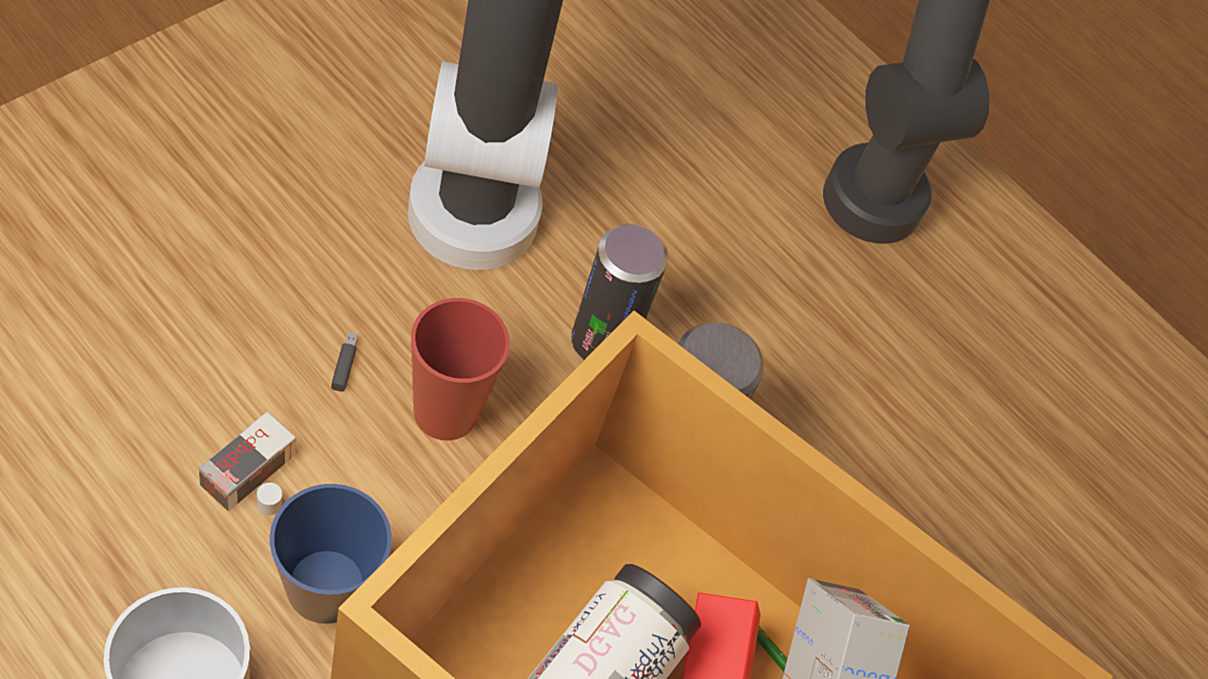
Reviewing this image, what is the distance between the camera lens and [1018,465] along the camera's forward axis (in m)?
1.33

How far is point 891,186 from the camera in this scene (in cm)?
137.7

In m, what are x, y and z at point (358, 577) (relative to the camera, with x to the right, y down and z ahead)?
(-0.178, 0.172, 1.166)

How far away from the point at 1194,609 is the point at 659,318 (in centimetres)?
48.7

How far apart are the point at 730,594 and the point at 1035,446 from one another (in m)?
0.31

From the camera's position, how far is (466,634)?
1.16 metres

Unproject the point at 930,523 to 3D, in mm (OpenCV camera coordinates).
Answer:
(259, 147, 1281)

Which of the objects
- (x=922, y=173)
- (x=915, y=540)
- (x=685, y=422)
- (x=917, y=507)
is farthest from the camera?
(x=922, y=173)

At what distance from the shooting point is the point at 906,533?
3.530 feet

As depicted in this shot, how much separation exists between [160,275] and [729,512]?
48.4 cm

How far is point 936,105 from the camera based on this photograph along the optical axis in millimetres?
1287

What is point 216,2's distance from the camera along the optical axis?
227.0cm

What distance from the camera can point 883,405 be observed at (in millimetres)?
1332

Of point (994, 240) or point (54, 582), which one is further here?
point (994, 240)

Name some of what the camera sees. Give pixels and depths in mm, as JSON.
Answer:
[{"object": "cup", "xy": [327, 547], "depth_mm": 1168}, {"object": "plug", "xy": [344, 363], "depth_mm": 1247}]

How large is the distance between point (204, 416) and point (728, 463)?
15.59 inches

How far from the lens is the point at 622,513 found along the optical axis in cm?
123.3

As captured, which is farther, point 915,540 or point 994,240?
point 994,240
